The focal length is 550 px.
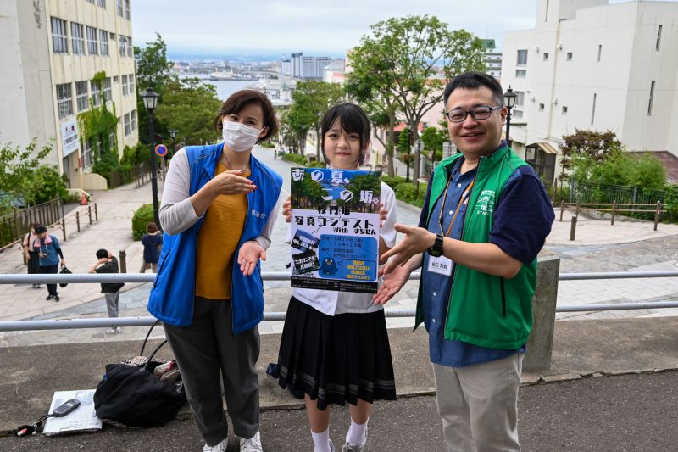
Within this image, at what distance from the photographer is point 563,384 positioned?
407cm

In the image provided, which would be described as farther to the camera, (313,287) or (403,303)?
(403,303)

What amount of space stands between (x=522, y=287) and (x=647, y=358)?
2754 mm

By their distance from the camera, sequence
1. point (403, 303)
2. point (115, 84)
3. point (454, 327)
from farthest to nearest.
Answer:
point (115, 84), point (403, 303), point (454, 327)

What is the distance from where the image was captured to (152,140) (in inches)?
862

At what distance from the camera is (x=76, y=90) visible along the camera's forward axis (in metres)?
32.3

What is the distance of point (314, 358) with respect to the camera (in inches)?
118

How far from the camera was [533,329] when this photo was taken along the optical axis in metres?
4.10

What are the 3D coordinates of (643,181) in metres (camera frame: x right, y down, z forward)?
(12.66, -1.83, 23.00)

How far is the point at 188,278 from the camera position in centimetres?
295

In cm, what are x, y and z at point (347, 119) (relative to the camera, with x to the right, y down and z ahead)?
(4, -57, 298)

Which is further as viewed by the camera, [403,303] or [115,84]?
[115,84]

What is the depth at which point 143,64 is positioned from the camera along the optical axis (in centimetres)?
5544

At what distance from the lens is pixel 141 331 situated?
28.1 feet

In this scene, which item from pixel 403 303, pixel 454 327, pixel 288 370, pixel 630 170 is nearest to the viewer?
pixel 454 327

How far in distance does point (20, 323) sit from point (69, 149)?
29182 mm

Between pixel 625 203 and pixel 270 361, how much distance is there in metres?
22.7

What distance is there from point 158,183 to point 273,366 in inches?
1592

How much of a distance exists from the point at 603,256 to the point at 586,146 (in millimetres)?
17322

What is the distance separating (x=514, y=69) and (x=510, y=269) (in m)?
49.0

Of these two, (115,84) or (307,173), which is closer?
(307,173)

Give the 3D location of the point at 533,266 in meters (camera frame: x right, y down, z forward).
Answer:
(0.88, 0.18, 2.50)

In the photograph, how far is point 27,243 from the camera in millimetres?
12500
